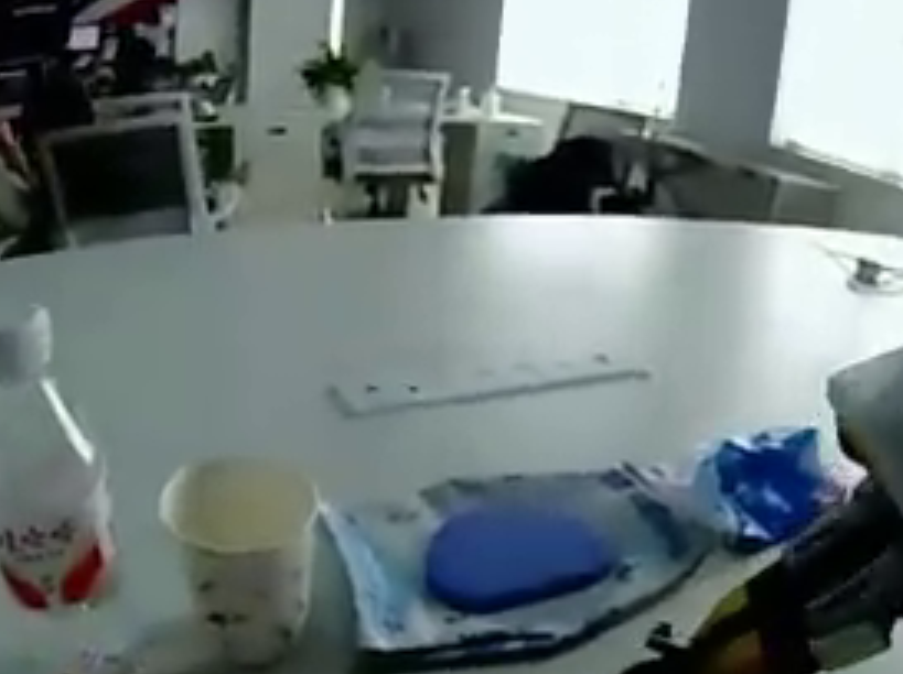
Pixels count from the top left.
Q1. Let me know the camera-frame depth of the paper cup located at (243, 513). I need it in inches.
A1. 12.4 in

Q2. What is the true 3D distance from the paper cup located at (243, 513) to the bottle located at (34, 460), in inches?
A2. 4.5 in

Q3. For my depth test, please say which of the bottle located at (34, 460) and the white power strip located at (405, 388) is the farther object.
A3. the white power strip

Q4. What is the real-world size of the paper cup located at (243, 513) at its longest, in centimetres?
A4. 9.5 cm

